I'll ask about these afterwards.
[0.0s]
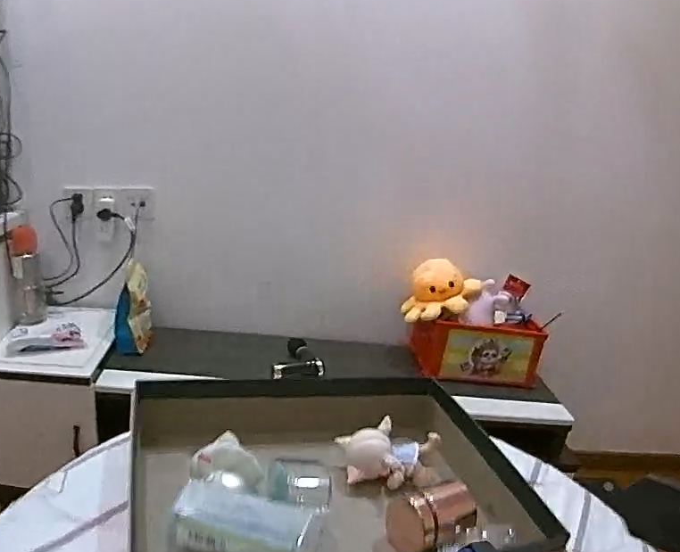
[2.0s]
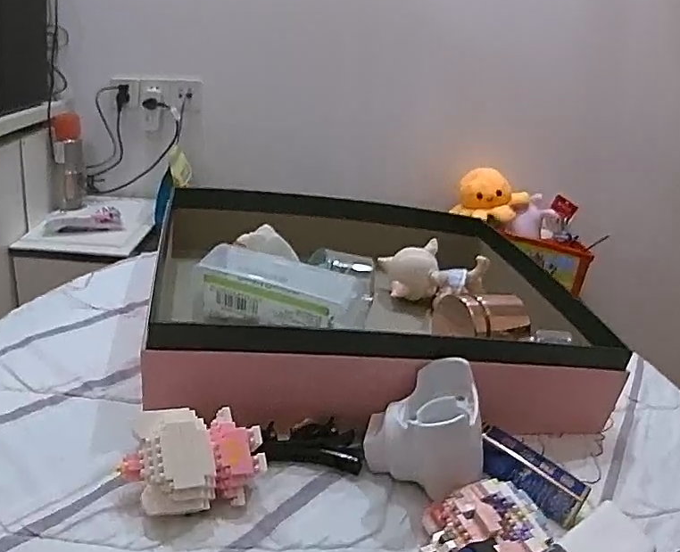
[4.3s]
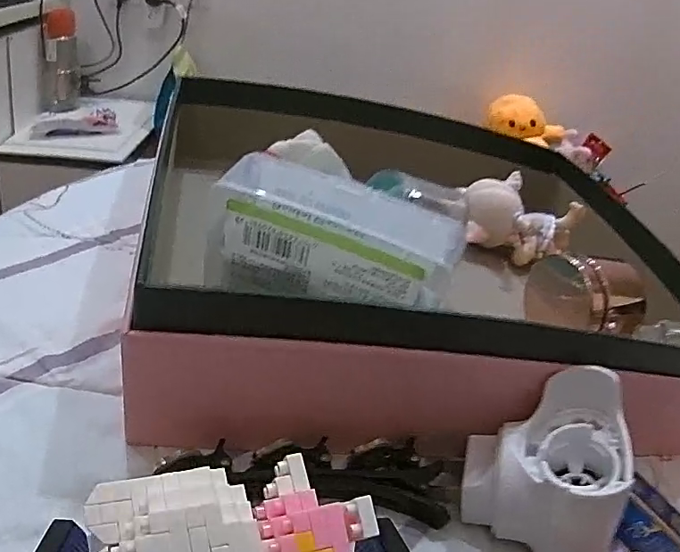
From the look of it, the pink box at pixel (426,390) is 16.5 cm from the camera.
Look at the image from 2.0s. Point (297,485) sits 23.3 cm from the camera.
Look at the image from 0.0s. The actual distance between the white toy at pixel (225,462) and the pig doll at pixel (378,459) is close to 12.7 cm.
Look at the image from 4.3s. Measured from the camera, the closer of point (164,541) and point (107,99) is point (164,541).
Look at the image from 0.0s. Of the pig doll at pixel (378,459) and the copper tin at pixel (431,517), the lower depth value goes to the copper tin.
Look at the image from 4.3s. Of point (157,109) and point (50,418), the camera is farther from point (157,109).
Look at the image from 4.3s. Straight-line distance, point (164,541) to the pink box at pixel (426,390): 10.3 cm.
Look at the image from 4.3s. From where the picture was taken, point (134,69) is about 126.5 cm away.
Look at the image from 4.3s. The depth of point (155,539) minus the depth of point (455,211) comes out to -15.6 cm.
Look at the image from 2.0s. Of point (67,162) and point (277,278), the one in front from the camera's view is point (277,278).
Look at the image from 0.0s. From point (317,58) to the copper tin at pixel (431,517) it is 125.8 cm.
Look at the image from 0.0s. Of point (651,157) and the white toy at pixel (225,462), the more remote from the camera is point (651,157).
